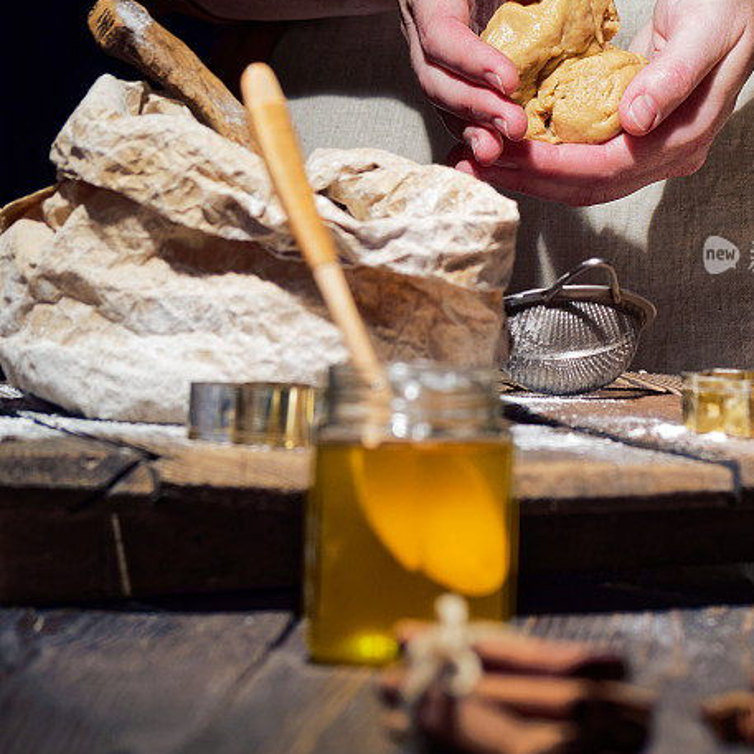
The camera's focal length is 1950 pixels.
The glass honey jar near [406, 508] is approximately seven centimetres in width.
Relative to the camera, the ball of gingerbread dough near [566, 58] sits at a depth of one hundred centimetres.
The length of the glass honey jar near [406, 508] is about ten centimetres.
